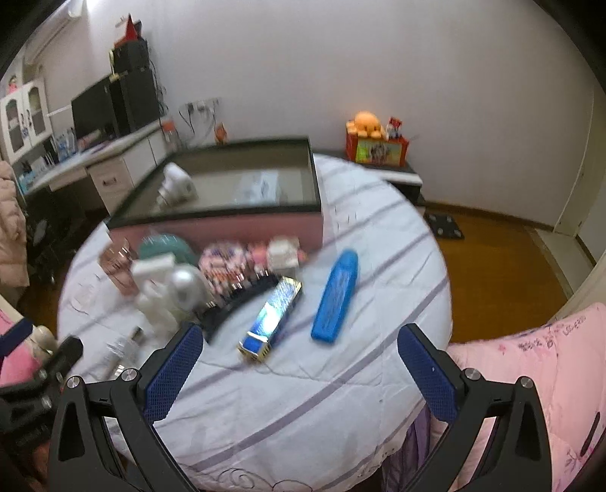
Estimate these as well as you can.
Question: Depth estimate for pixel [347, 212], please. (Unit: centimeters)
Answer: 31 centimeters

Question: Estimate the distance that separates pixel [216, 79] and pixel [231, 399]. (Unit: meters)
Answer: 1.48 meters

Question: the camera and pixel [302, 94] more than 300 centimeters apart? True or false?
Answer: False

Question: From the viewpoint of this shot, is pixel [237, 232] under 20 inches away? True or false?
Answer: True

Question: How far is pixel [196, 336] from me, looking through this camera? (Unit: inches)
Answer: 4 inches

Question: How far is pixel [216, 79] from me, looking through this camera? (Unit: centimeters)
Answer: 99 centimeters

